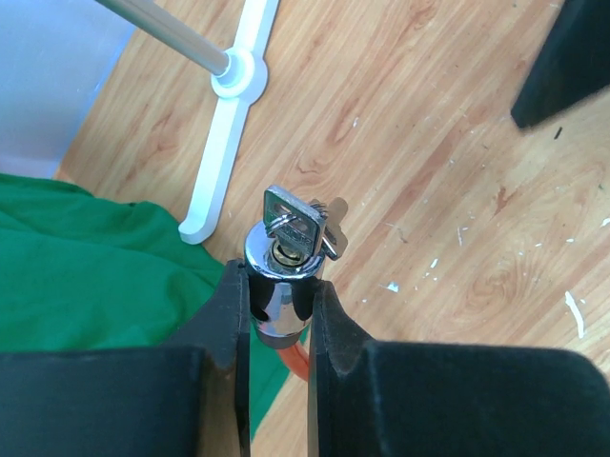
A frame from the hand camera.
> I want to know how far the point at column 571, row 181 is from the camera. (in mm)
319
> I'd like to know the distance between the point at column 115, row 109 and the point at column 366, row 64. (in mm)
350
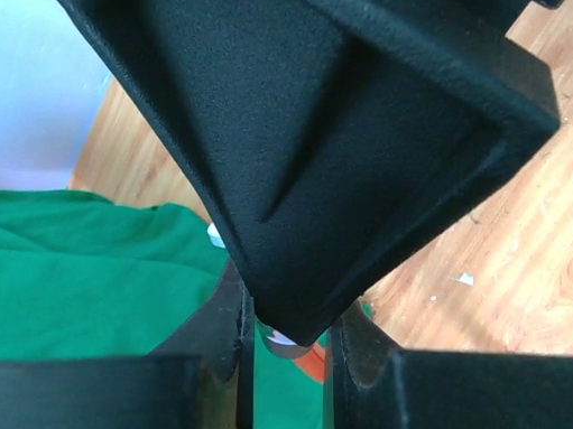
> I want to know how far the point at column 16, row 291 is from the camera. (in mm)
335
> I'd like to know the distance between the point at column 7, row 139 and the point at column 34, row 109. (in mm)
46
